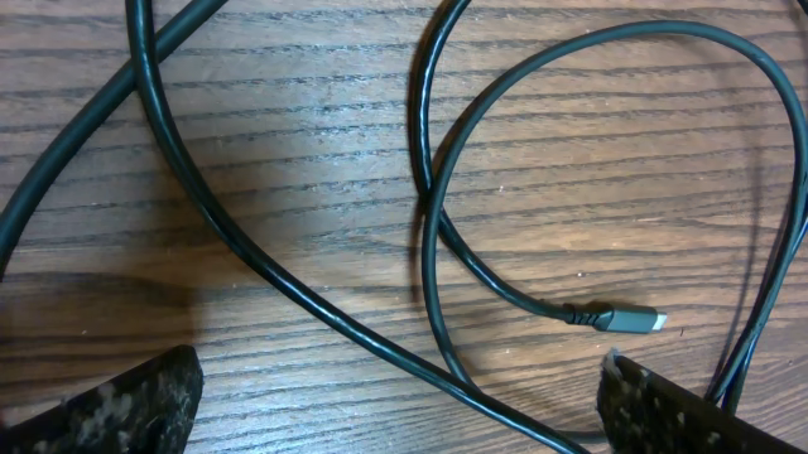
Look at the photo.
[request] Is the small plug at [615, 317] beyond where the jaws end up after a 0.078 m advance along their pointing direction? Return a boolean.
[reply] False
[request] Is the small plug at [615, 317] right of the gripper or left of it?
[reply] Right.
